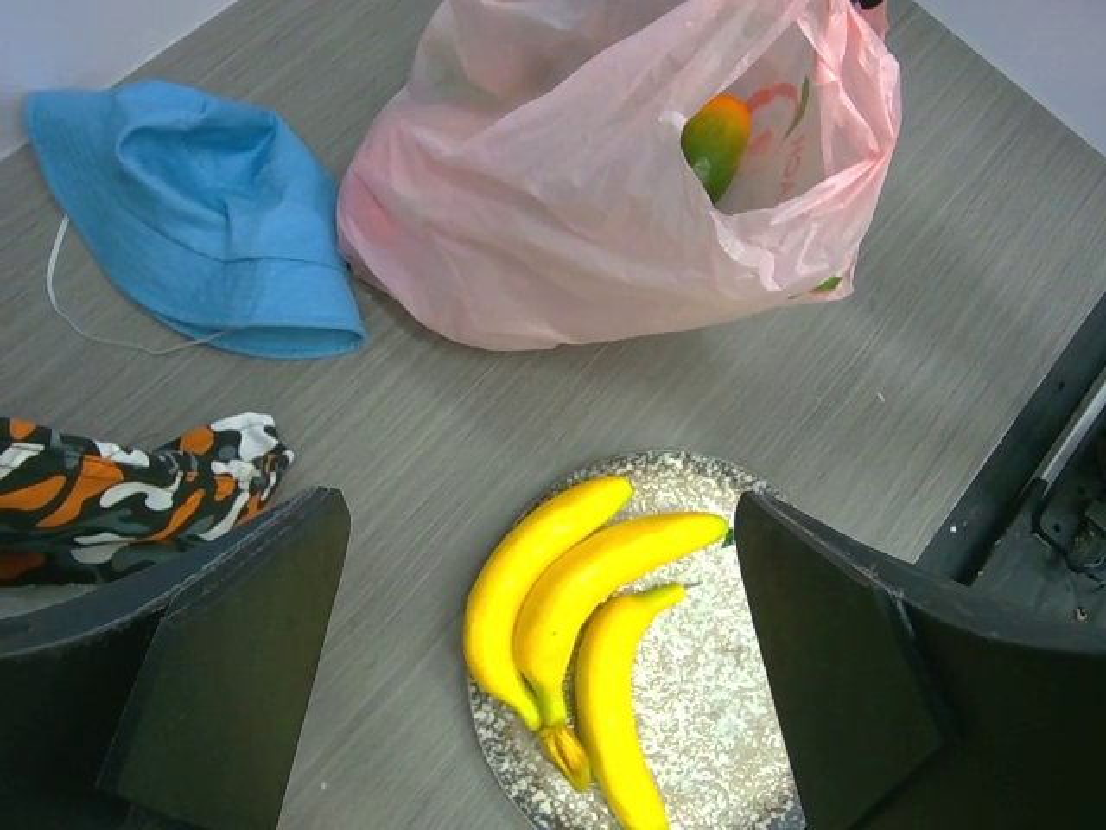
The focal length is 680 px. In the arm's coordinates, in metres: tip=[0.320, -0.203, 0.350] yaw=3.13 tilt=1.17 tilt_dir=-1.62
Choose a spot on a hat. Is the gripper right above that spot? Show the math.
Hat: at (190, 217)
Spot straight below the gripper: (498, 575)
Offset right in the picture ≈ -0.216 m
Offset up in the picture ≈ 0.239 m
Picture right, in the arm's axes = (cos(yaw), sin(yaw)) = (cos(3.13), sin(3.13)) = (-1.000, 0.012)
Picture up, in the arm's axes = (-sin(yaw), cos(yaw)) = (-0.012, -1.000)
Move = offset right × picture right + offset up × picture up = -0.216 × (-1.000, 0.012) + 0.239 × (-0.012, -1.000) = (0.213, -0.242) m
New position = tip + move = (0.320, -0.203) + (0.213, -0.242) = (0.533, -0.445) m
Distance to move = √(0.213² + (-0.242)²) = 0.322 m
Lined up (within 0.02 m)? 0.322 ≥ 0.02, so no
